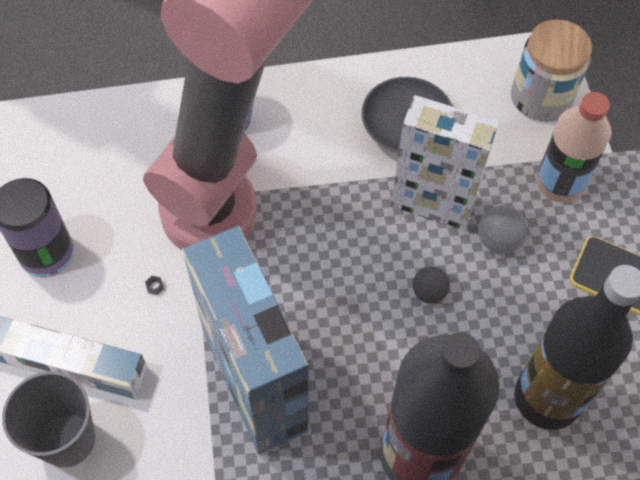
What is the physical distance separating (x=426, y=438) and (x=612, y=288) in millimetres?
204

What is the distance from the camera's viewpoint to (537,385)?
98.9 cm

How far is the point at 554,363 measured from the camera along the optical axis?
3.038 ft

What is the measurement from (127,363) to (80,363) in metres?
0.050

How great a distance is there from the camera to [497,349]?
1.103m

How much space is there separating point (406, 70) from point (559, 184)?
26.3 cm

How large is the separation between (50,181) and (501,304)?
0.565m

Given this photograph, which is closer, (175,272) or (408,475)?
(408,475)

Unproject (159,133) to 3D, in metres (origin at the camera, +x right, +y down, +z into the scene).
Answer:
(-0.203, -0.135, 1.233)

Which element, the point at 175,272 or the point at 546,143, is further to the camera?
the point at 546,143

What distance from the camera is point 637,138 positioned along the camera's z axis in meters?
2.066

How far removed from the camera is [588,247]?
3.790ft

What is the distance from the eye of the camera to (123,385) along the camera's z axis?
103.6 centimetres

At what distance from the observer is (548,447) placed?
3.451 ft

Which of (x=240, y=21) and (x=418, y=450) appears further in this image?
(x=418, y=450)

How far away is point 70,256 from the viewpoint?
3.738 ft

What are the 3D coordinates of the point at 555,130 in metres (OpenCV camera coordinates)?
(0.268, -0.125, 1.112)
